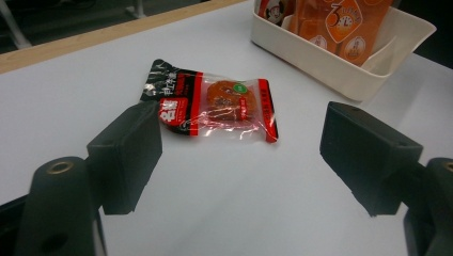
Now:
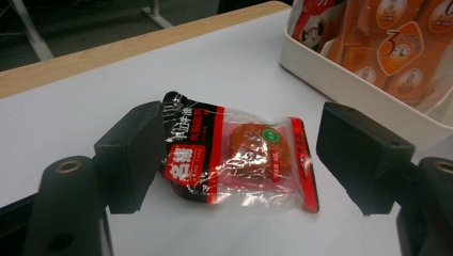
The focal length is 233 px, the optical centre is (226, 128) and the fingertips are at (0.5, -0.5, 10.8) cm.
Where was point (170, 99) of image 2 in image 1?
[157, 66]
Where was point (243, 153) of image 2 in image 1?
[217, 101]
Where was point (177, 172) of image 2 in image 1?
[166, 116]
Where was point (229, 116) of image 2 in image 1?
[207, 78]
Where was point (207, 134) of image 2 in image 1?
[189, 90]
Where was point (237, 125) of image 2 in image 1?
[213, 82]
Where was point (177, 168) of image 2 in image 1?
[166, 113]
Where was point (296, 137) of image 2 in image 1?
[262, 91]
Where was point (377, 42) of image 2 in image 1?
[324, 14]
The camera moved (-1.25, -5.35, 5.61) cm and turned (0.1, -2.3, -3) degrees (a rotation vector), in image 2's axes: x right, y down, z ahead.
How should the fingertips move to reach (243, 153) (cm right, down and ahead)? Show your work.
Same point in image 1: (217, 101)
Lens distortion: small
Corrected for the turn = (217, 101) rotated by (-0.1, 2.3, 3) degrees = (228, 101)
Disparity in y = 101 − 153 = -52 px
Pixels from centre = 101 − 128 = -27 px
Depth = (focal length × move down − pixels from centre × move ahead) ÷ disparity = (233 × (-5.35) − (-27) × 5.61) ÷ (-52) = (-1246.55 − (-151.47)) ÷ (-52) = -1095.08 ÷ (-52) = 21.1 cm
Right of the camera = (x − centre x) × depth ÷ focal length = (243 − 226) × 21.1 ÷ 233 = 1.5 cm
Down from the camera = (y − centre y) × depth ÷ focal length = (153 − 128) × 21.1 ÷ 233 = 2.3 cm
Offset = (right, down, depth) − fingertips = (1.5, 2.3, 21.1) − (0.5, -0.5, 10.8) = (1.0, 2.8, 10.3) cm
Would closing now pinch that exact spot? no
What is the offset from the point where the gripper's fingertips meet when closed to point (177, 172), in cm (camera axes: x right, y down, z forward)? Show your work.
Same point in image 1: (166, 116)
Lens distortion: small
Corrected for the turn = (166, 116) rotated by (-0.1, 2.3, 3) degrees = (177, 114)
Disparity in y = 114 − 172 = -58 px
Pixels from centre = 114 − 128 = -14 px
Depth = (focal length × move down − pixels from centre × move ahead) ÷ disparity = (233 × (-5.35) − (-14) × 5.61) ÷ (-58) = (-1246.55 − (-78.54)) ÷ (-58) = -1168.01 ÷ (-58) = 20.1 cm
Right of the camera = (x − centre x) × depth ÷ focal length = (177 − 226) × 20.1 ÷ 233 = -4.2 cm
Down from the camera = (y − centre y) × depth ÷ focal length = (172 − 128) × 20.1 ÷ 233 = 3.8 cm
Offset = (right, down, depth) − fingertips = (-4.2, 3.8, 20.1) − (0.5, -0.5, 10.8) = (-4.7, 4.3, 9.3) cm
Would closing now pinch that exact spot? no
